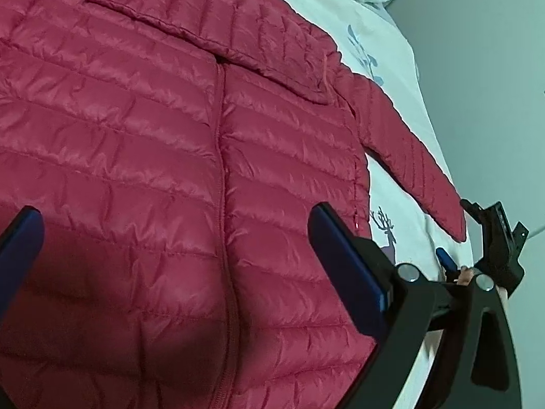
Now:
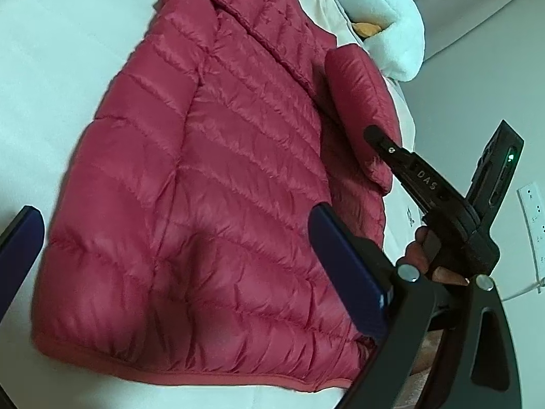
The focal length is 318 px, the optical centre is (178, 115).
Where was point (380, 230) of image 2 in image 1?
[364, 194]
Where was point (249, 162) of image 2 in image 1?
[34, 160]
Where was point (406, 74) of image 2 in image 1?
out of view
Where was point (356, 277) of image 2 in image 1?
on the gripper
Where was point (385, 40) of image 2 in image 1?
out of view
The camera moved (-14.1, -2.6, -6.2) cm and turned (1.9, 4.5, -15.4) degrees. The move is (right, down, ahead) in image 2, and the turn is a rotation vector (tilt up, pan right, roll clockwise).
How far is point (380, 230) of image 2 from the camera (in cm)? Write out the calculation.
Match in image 1: (364, 194)
Lens distortion: too large to triangulate
Depth by eye: about 35.0 cm
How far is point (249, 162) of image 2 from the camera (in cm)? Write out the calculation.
Match in image 1: (34, 160)
Lens distortion: too large to triangulate
Depth by eye: about 21.1 cm
